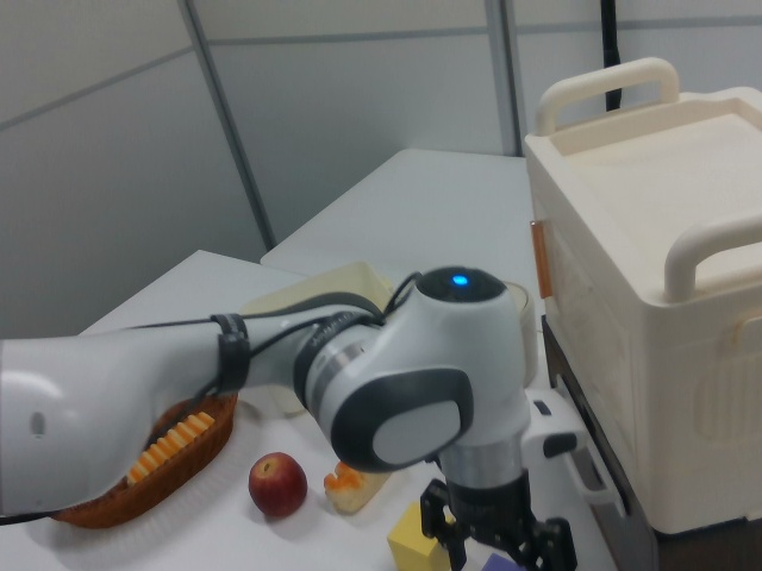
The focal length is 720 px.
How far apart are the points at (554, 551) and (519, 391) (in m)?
0.163
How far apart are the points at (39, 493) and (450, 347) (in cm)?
28.4
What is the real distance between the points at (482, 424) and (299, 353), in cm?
15.7
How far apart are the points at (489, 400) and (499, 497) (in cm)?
11.0
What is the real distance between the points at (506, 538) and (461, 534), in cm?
5.0
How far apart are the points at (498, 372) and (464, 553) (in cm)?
28.6
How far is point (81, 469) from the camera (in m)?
0.432
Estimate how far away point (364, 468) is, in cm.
53.6
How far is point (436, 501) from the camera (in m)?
0.702
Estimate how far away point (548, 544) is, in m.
0.636
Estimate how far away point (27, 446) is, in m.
0.413
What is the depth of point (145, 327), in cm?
55.9
